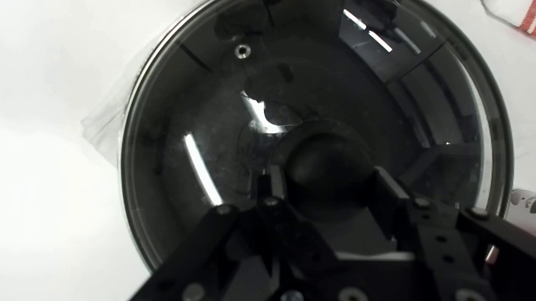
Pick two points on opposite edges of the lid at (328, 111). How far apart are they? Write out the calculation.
Physical span ≈ 23.9 cm
Opposite edges: (122, 144), (495, 85)
Apparent span = √((495 - 122)² + (144 - 85)²) = 378 px
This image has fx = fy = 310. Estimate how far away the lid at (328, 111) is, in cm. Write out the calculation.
Distance = focal length · physical span / apparent span = 310 · 23.9 / 378 = 19.6 cm
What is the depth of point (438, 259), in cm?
8.8
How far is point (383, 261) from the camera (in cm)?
9.7
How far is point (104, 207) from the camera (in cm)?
31.6
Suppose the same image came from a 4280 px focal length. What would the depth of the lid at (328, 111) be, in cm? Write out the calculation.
Distance = focal length · physical span / apparent span = 4280 · 23.9 / 378 = 270.6 cm
